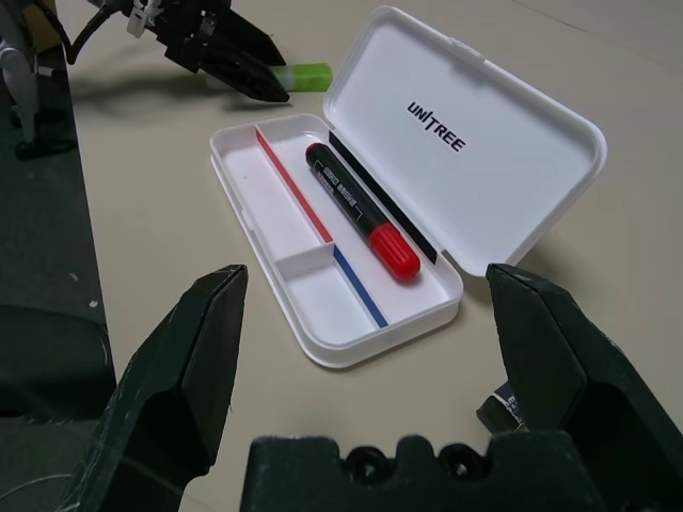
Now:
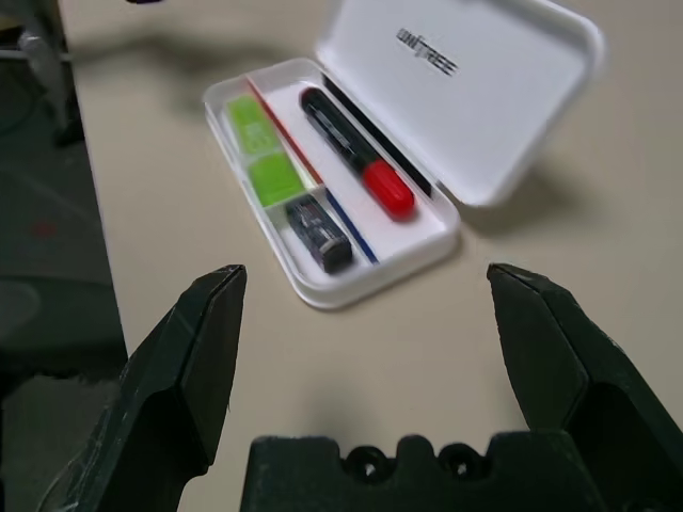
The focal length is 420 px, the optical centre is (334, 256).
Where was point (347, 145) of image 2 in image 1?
[355, 204]
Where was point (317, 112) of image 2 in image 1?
[325, 169]
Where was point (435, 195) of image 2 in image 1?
[441, 263]
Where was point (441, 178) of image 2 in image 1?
[447, 247]
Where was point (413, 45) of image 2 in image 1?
[424, 119]
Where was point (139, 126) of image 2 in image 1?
[140, 160]
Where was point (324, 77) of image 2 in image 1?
[332, 135]
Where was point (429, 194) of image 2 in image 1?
[434, 262]
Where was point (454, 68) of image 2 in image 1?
[462, 146]
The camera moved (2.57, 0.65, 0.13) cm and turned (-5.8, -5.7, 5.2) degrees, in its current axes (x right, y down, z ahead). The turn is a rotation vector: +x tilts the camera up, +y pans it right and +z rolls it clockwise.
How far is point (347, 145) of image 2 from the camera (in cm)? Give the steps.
In image 1: (355, 204)
Lens distortion: small
Without the rotation = (355, 204) rotated by (5.8, 5.7, -5.2) degrees = (391, 156)
Shift in x = 391 - 347 = 44 px
Pixels from centre = 391 - 334 = 57 px
Depth = (focal length * move right - pixels from centre * move ahead) / shift = (420 * 2.57 - 57 * 0.13) / 44 = (1079.4 - 7.41) / 44 = 1071.99 / 44 = 24.4 cm
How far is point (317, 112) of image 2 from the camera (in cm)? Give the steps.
In image 1: (325, 169)
Lens distortion: small
Without the rotation = (325, 169) rotated by (5.8, 5.7, -5.2) degrees = (357, 123)
Shift in x = 357 - 317 = 40 px
Pixels from centre = 357 - 334 = 23 px
Depth = (focal length * move right - pixels from centre * move ahead) / shift = (420 * 2.57 - 23 * 0.13) / 40 = (1079.4 - 2.99) / 40 = 1076.41 / 40 = 26.9 cm
